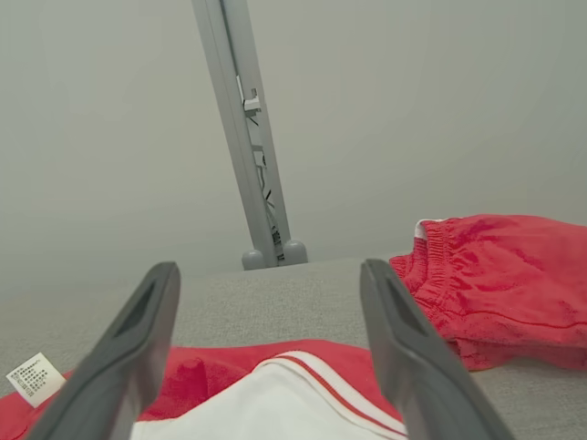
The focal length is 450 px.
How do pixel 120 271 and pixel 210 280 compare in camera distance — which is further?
pixel 120 271

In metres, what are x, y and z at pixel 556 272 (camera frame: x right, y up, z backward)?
(0.179, -0.037, -0.316)

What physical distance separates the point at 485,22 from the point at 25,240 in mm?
806

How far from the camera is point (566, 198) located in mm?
733

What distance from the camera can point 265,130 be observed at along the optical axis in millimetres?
697

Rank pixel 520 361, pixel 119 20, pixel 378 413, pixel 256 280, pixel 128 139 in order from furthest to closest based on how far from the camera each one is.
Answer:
pixel 128 139 > pixel 119 20 > pixel 256 280 > pixel 520 361 > pixel 378 413

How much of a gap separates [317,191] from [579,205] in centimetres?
41.6

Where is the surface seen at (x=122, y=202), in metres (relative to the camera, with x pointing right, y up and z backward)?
(-0.287, 0.029, -0.734)

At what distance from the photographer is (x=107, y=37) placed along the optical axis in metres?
0.632

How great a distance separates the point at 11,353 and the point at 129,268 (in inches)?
16.01

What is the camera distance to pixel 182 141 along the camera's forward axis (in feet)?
2.278

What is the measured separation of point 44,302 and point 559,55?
73.8 cm

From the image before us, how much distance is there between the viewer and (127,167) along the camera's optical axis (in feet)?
2.326

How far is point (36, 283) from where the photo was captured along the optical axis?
2.612ft

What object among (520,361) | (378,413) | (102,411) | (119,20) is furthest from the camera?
(119,20)

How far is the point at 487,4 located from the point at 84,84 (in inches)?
22.78

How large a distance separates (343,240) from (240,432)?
60.1cm

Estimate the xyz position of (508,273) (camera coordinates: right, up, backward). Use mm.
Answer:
(154, -39, -330)

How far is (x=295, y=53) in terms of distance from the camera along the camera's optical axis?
650mm

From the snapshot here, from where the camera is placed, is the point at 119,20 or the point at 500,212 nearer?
the point at 119,20

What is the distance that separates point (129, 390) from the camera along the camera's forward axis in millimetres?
73

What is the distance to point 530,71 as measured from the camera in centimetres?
65.4

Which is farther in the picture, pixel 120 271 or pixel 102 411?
pixel 120 271
